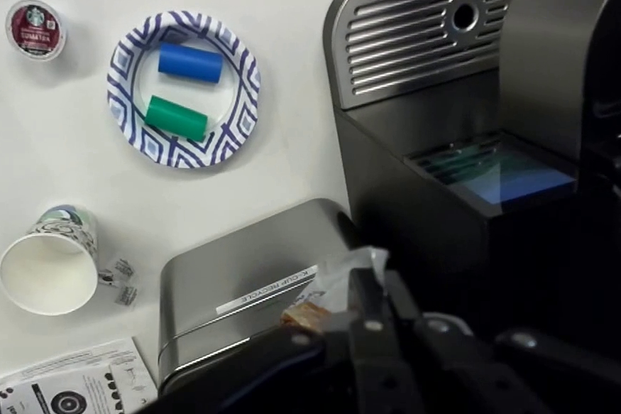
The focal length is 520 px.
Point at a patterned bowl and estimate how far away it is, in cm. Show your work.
Pixel: (178, 27)
Opposite edges: (108, 89), (259, 89)
Span in the image = 259 − 108 = 151 px
Actual span ≈ 14.7 cm
Depth = focal length × actual span ÷ span in the image = 520 × 14.7 ÷ 151 = 50.6 cm
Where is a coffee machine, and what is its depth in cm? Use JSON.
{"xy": [531, 105], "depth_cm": 36.4}
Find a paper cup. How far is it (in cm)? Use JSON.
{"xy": [49, 263], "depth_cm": 56.2}
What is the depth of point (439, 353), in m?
0.12
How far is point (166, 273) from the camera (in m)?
0.61
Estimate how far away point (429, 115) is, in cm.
47.8
